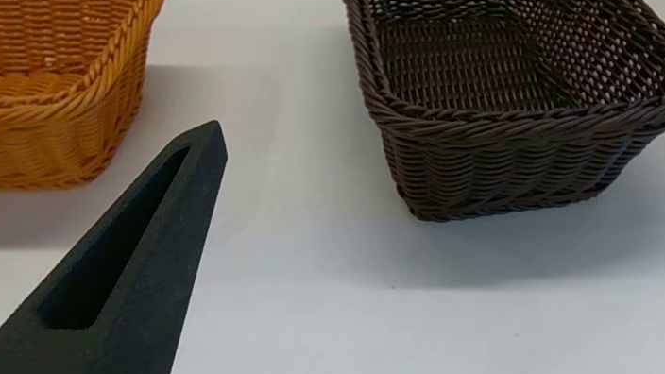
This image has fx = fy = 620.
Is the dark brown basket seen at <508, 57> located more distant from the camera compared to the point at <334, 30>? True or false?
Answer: false
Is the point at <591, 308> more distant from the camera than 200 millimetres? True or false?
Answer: true
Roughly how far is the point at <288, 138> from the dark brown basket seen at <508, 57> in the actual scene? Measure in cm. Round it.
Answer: about 21 centimetres
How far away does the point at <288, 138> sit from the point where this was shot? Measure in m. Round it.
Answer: about 0.48 metres
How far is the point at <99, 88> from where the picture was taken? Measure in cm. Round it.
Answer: about 39 centimetres
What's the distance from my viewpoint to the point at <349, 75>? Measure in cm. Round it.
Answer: about 55 centimetres
